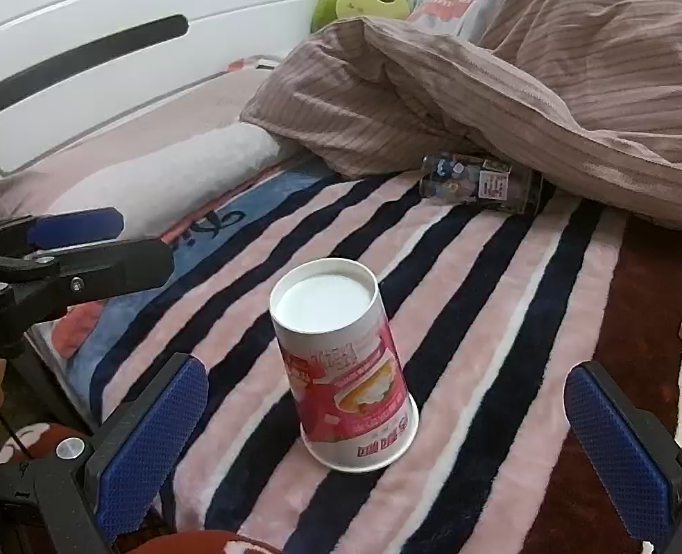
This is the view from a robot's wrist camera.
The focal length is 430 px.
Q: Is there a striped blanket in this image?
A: Yes
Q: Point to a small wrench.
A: Not in frame
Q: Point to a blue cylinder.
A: Blue cylinder not visible
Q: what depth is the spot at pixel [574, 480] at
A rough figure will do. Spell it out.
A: Two hundred fourteen millimetres
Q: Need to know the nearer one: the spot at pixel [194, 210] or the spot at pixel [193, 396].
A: The spot at pixel [193, 396]
